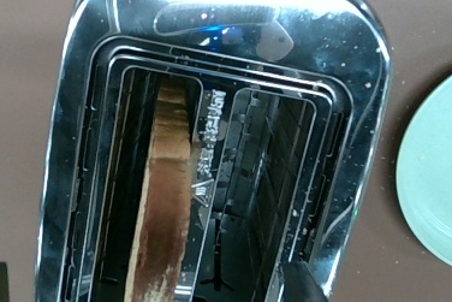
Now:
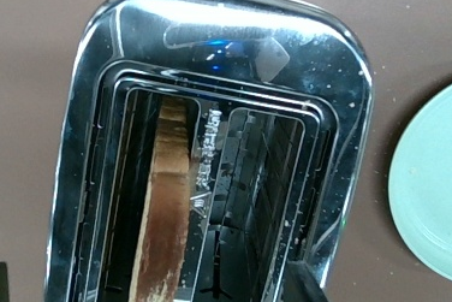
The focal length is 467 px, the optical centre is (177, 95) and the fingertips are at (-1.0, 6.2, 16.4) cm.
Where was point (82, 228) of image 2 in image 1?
[75, 217]
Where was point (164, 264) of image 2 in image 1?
[163, 259]
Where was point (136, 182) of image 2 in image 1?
[132, 168]
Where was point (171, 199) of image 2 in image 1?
[171, 187]
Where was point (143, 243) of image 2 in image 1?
[141, 235]
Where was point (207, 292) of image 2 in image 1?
[208, 284]
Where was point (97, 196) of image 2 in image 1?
[91, 184]
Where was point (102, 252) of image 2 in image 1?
[97, 242]
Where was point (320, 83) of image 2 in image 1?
[333, 61]
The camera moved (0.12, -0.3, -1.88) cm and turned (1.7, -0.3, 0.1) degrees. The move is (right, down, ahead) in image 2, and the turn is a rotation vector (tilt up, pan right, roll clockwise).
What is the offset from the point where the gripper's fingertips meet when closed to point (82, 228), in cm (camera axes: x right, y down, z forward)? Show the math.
Match in image 1: (75, 217)
Lens distortion: small
With the camera's turn undone = (75, 217) rotated by (-1.7, 0.3, -0.1) degrees = (77, 232)
Parallax in x = 77 - 82 = -5 px, too small to triangulate
Depth by eye ≈ 24.6 cm
Right of the camera = (x - centre x) · depth / focal length = (82 - 177) · 24.6 / 467 = -5.0 cm
Down from the camera = (y - centre y) · depth / focal length = (228 - 95) · 24.6 / 467 = 7.0 cm
From the fingertips = (right, down, depth) - fingertips = (-5.0, 7.0, 24.6) - (-1.0, 6.2, 16.4) = (-4.0, 0.8, 8.2) cm
Would closing now pinch that exact spot? no
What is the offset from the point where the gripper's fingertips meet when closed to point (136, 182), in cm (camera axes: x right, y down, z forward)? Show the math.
Match in image 1: (132, 168)
Lens distortion: small
With the camera's turn undone = (132, 168) rotated by (-1.7, 0.3, -0.1) degrees = (134, 182)
Parallax in x = 134 - 136 = -2 px, too small to triangulate
Depth by eye ≈ 26.3 cm
Right of the camera = (x - centre x) · depth / focal length = (136 - 177) · 26.3 / 467 = -2.3 cm
Down from the camera = (y - centre y) · depth / focal length = (182 - 95) · 26.3 / 467 = 4.9 cm
From the fingertips = (right, down, depth) - fingertips = (-2.3, 4.9, 26.3) - (-1.0, 6.2, 16.4) = (-1.3, -1.3, 9.9) cm
Would closing now pinch that exact spot? no
